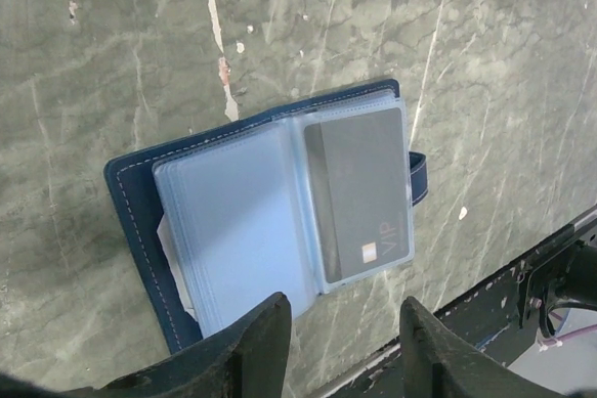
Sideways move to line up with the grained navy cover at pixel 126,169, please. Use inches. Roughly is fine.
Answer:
Left by 3 in
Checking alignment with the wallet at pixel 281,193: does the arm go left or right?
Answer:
Left
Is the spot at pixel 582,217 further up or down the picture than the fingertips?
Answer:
Up
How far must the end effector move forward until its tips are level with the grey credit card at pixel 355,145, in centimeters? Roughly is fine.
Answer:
Approximately 10 cm
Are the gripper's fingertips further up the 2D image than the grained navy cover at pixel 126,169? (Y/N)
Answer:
N
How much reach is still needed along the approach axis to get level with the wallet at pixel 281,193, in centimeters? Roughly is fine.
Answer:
Approximately 6 cm
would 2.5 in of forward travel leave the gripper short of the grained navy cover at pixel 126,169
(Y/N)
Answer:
N
